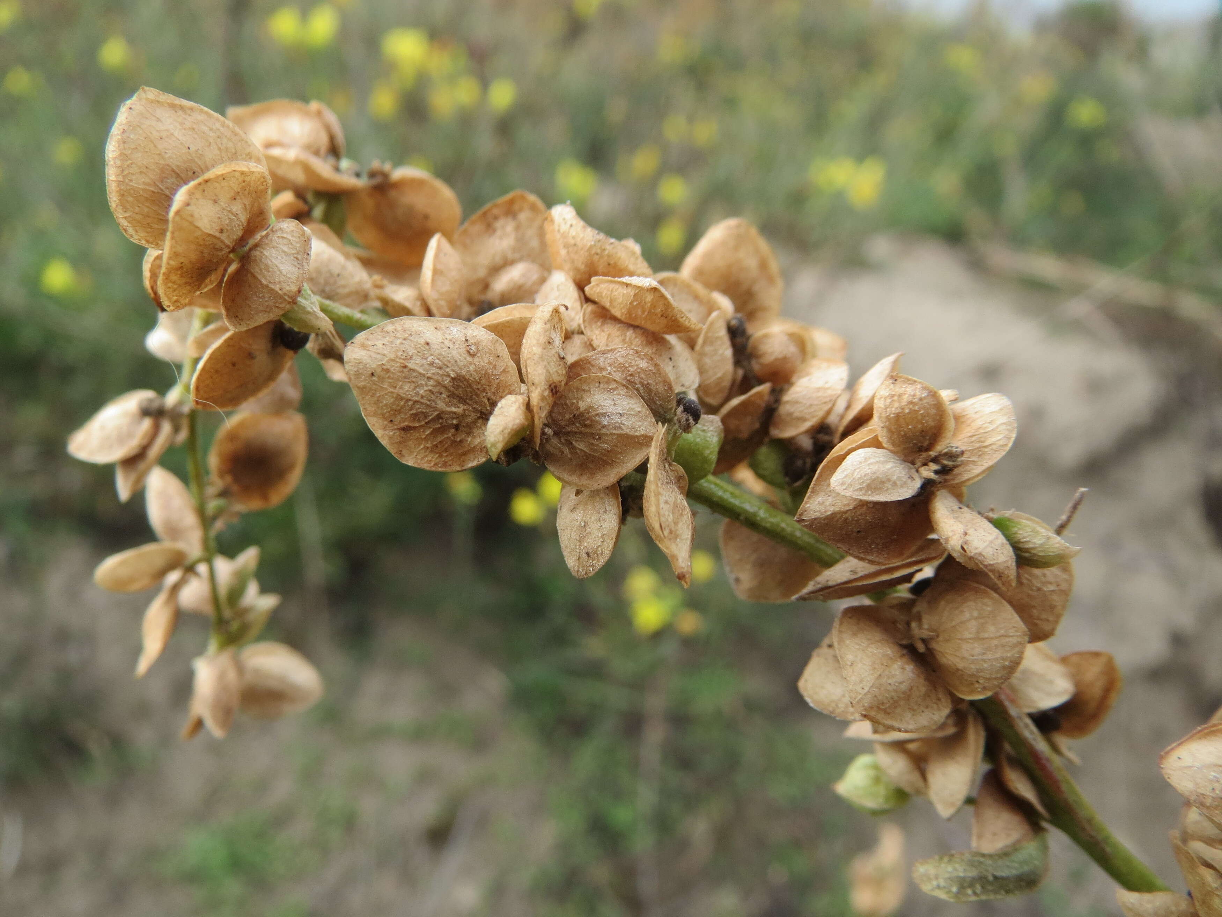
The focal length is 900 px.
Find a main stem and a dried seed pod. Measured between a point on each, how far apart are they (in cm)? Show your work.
Main stem: pixel (992, 709), depth ≈ 6.2 cm
Dried seed pod: pixel (430, 388), depth ≈ 5.3 cm
Gap across the image ≈ 4.3 cm
Depth gap = 6.2 - 5.3 = 0.9 cm
Total distance = √(gap across the image² + depth gap²) = √(4.3² + 0.9²) = 4.4 cm
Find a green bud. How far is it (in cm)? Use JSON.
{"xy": [985, 872], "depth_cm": 6.1}
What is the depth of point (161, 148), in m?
0.05
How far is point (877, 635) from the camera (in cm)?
5.8
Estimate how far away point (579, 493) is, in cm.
5.6
